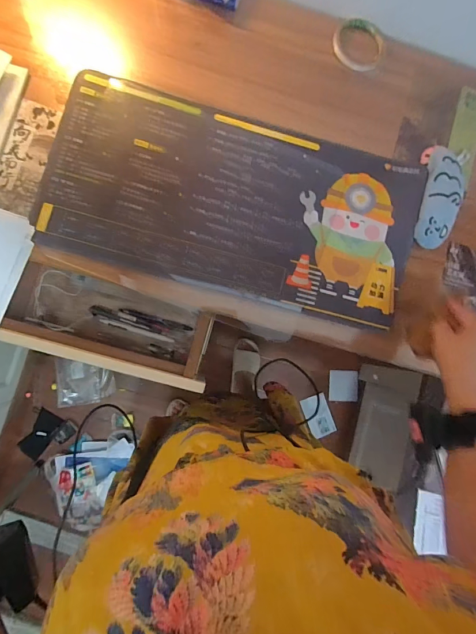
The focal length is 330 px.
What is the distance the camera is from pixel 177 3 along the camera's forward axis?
0.54 meters

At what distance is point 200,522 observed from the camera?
0.846ft

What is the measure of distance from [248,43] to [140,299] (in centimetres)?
47.2

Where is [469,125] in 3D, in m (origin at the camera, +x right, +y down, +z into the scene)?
(0.402, -0.334, 0.575)

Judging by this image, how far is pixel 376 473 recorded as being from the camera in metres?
1.14

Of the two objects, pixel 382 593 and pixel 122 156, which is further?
pixel 122 156

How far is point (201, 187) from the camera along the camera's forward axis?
525 mm

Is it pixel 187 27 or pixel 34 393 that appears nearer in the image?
pixel 187 27

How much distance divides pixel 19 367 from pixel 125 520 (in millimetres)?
1020

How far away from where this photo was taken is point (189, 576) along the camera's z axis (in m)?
0.21

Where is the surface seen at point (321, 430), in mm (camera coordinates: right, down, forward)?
(322, 435, 1277)

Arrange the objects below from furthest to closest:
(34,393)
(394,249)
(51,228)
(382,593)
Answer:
(34,393)
(394,249)
(51,228)
(382,593)

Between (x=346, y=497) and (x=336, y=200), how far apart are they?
0.44 meters

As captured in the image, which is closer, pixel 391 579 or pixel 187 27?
pixel 391 579

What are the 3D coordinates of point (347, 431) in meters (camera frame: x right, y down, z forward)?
(0.428, 0.447, 1.296)

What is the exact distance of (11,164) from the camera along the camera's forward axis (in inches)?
19.66

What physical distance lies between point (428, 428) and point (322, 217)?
0.34 metres

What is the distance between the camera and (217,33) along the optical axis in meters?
0.55

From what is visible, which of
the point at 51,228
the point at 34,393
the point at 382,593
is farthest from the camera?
the point at 34,393

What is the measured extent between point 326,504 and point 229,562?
88 mm

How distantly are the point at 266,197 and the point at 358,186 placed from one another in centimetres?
15.6

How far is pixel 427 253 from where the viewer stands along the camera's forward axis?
1.809ft

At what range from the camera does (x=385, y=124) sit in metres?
0.56
